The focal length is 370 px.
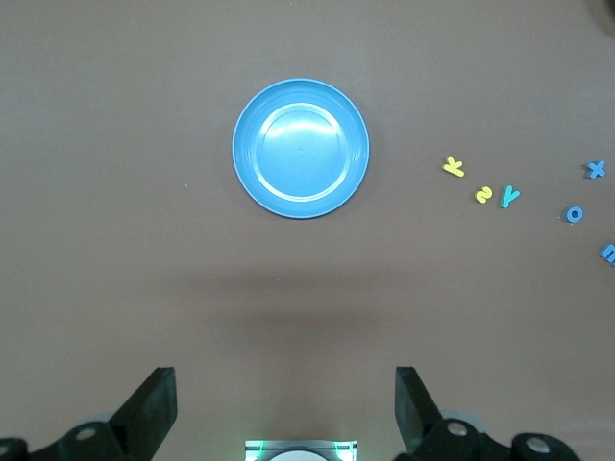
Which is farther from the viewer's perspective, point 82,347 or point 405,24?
point 82,347

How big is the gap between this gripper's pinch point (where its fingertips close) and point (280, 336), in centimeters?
45.7

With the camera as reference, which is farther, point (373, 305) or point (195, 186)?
point (373, 305)

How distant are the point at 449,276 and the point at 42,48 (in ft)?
2.280

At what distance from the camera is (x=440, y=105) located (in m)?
0.554

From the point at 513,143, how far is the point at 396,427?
506 millimetres

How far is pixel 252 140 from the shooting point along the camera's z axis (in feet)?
1.789

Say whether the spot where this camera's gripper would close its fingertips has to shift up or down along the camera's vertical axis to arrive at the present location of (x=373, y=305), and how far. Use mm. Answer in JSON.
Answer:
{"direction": "down", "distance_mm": 53}

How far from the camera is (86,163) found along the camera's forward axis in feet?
1.824

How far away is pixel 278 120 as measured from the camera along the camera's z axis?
0.546 meters

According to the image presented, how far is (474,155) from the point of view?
568mm

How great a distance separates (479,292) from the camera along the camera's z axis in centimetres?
60.4

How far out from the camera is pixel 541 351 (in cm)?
62.3

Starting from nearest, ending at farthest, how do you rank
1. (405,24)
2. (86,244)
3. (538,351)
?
(405,24) < (86,244) < (538,351)

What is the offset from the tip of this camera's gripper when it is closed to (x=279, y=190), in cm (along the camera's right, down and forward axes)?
(-3.7, -12.9, 39.7)

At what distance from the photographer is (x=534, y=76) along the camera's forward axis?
550 mm

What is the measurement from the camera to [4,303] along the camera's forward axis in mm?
588

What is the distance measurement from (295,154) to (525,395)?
0.563 metres

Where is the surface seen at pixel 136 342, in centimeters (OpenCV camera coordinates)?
(-28.3, 17.6, 60.4)

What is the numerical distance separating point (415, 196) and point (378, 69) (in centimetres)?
19.6

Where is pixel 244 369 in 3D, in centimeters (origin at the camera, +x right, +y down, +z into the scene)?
(-10.9, 22.3, 61.6)

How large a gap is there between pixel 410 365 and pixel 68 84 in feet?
2.246

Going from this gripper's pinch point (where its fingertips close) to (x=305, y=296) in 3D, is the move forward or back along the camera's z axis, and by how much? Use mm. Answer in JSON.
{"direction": "forward", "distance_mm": 433}

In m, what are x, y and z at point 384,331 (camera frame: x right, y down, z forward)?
(0.122, 0.160, 0.611)

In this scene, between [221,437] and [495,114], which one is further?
[221,437]

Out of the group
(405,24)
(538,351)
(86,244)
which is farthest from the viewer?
(538,351)

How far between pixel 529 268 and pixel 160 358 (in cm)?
62.0
